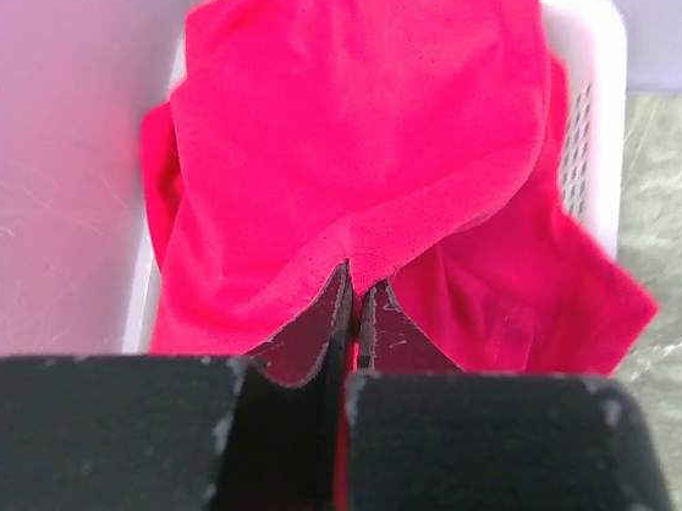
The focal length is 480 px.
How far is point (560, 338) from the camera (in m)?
0.227
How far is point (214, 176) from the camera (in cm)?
23.4
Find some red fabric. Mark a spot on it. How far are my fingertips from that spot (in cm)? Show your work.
Where the fingertips would meet: pixel (364, 277), depth ~ 14.9 cm
Red fabric: pixel (367, 113), depth ~ 22.6 cm
Forward = object depth - fingertip depth = 22.6 - 14.9 = 7.7 cm
Right of the fingertips ~ -0.2 cm
Down from the fingertips ~ -6.9 cm
Total distance = sqrt(forward**2 + right**2 + down**2) = sqrt(7.7**2 + (-0.2)**2 + (-6.9)**2) = 10.3 cm
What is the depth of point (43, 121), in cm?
21.9
